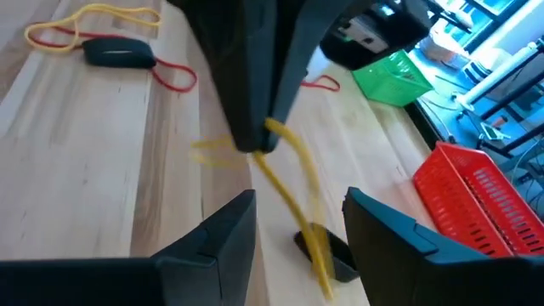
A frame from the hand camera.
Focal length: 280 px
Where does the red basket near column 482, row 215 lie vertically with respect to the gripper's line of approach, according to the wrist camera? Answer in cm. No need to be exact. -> Down by 10cm.
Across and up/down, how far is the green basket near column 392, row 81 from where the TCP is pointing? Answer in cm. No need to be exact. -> Right by 16cm / up by 1cm.
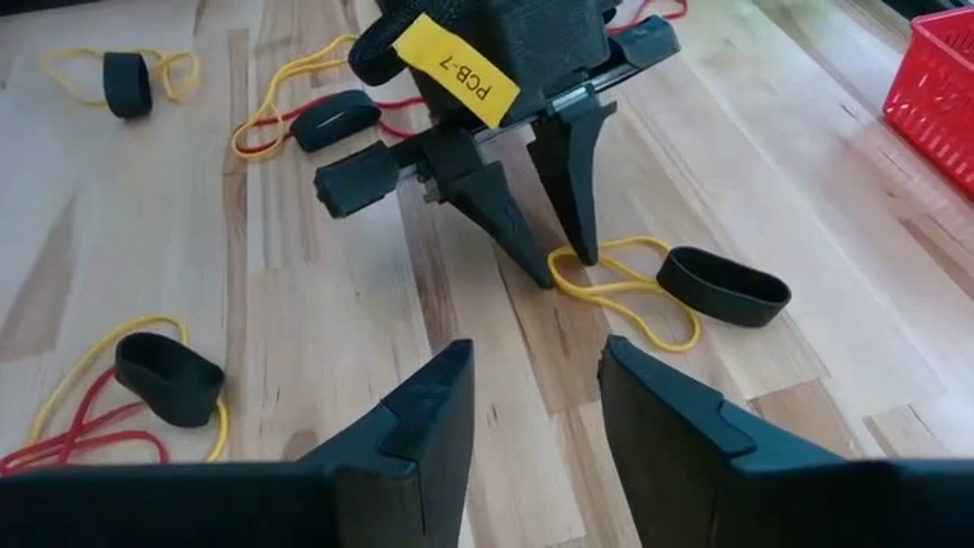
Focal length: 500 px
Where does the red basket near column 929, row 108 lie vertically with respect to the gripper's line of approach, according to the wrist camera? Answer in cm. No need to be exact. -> Up by 5cm.
